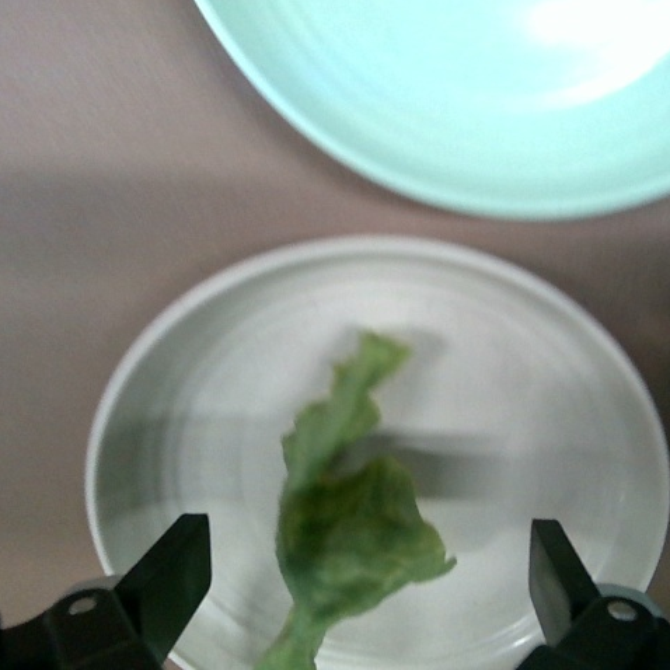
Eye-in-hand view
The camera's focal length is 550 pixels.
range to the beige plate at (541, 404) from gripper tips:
7.3 centimeters
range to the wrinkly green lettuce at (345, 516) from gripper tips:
1.2 centimeters
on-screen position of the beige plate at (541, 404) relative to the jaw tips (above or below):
above
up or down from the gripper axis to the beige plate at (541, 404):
up
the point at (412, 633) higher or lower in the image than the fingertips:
lower
